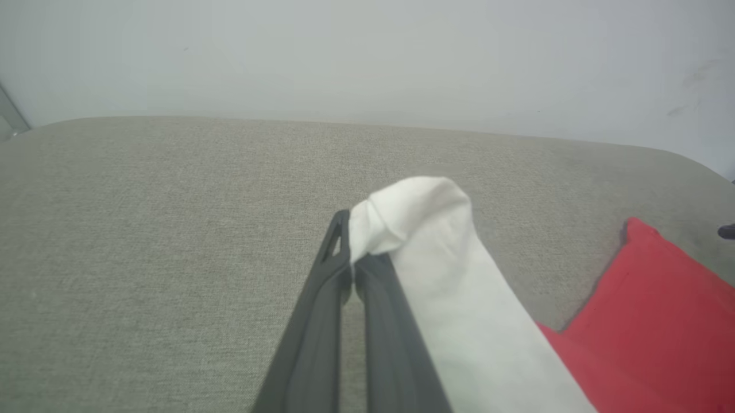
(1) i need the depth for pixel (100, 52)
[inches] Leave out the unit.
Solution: 17.2
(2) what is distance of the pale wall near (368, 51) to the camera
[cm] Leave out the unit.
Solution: 48.1
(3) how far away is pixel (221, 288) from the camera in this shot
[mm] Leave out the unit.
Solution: 185
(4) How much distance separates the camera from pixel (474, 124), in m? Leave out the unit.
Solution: 0.592
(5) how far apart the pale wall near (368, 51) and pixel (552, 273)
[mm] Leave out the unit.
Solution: 430
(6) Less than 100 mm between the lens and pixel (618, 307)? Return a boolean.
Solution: False
